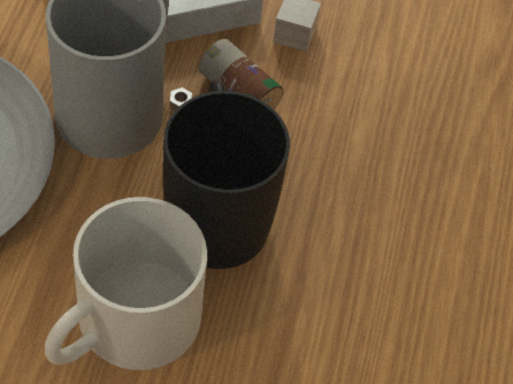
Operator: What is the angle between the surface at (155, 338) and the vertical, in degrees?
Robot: Roughly 0°
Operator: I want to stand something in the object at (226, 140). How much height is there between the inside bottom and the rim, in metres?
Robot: Roughly 0.101 m
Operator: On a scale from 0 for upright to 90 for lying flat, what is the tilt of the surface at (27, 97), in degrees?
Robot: Roughly 60°
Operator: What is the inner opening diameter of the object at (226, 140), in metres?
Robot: Roughly 0.077 m
